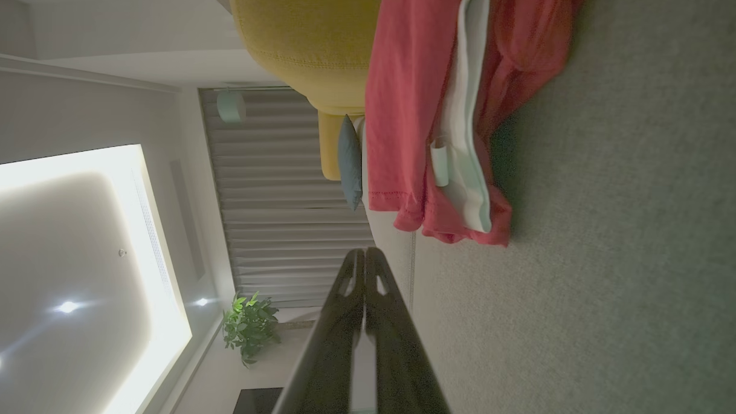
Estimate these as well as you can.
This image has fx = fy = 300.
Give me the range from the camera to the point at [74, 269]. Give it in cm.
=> The depth is 209.2 cm.
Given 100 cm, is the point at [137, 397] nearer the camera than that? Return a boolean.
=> False
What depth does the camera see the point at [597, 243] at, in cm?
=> Roughly 13.2 cm.
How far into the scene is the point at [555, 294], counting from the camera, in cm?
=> 15.5 cm, roughly.
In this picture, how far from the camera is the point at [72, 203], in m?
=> Depth: 2.125 m.
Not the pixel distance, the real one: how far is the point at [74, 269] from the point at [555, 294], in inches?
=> Estimated: 120.0 in.
